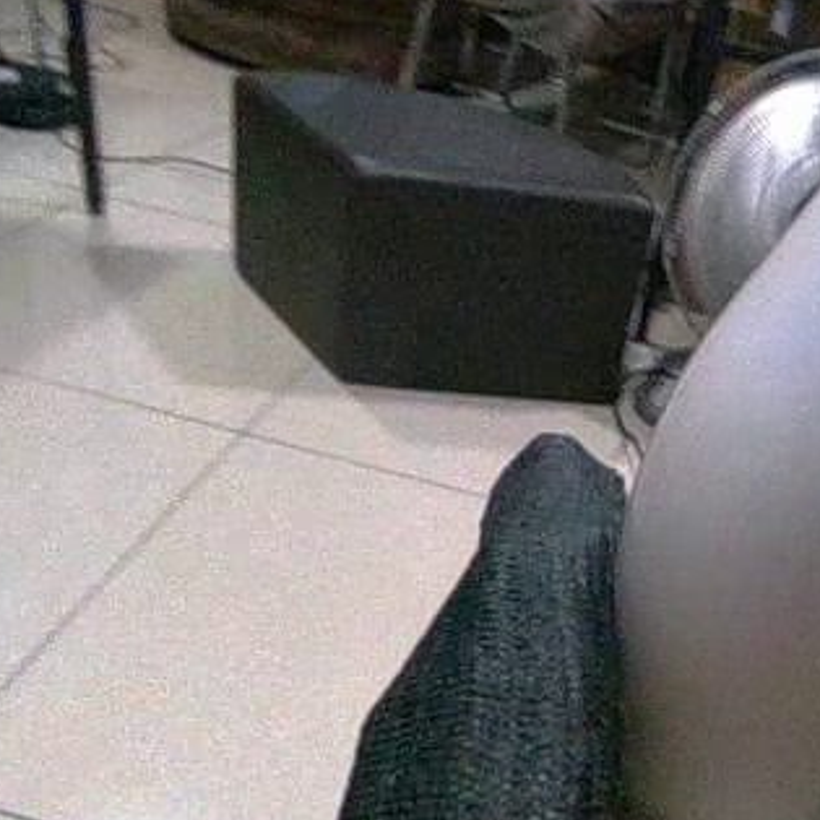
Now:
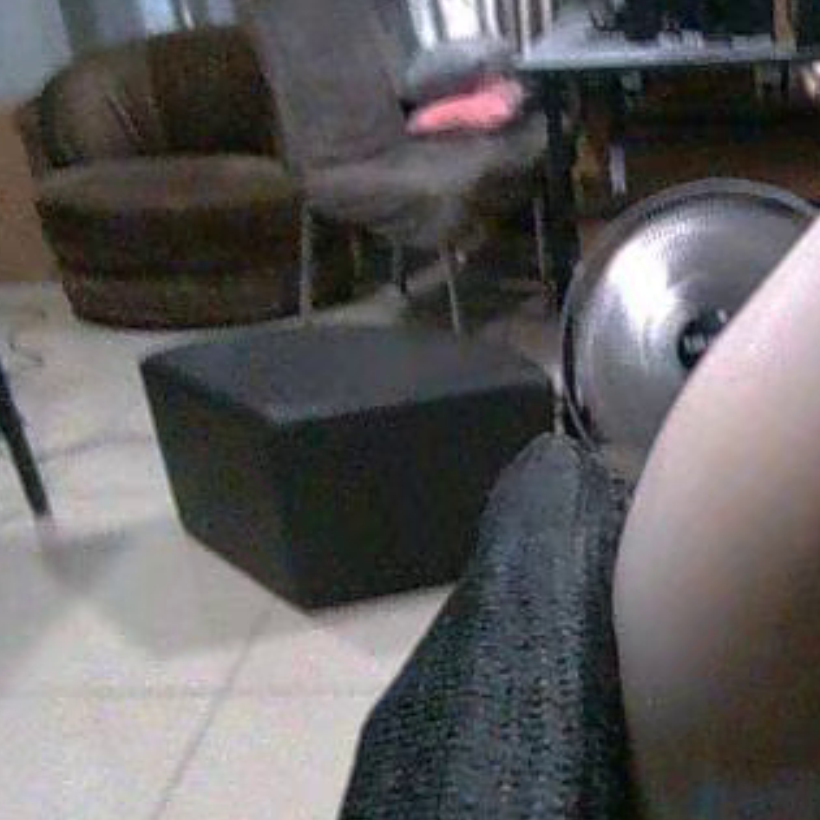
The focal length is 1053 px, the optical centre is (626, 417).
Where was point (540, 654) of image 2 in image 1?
on the gripper
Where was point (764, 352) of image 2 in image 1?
moved
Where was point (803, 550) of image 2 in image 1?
moved
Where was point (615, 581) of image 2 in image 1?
on the gripper
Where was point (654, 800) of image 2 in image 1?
on the gripper
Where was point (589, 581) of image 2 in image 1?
on the gripper
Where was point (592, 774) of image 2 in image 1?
on the gripper
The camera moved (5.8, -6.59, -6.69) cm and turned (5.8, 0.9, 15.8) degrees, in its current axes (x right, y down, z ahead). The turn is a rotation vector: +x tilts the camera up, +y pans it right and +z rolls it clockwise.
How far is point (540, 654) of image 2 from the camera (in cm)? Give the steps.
In image 1: it moves with the camera, so can't triangulate
Depth by eye ~ 6.3 cm
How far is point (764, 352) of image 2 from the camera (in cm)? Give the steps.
In image 1: it moved, so can't triangulate
Depth by eye ~ 6.1 cm
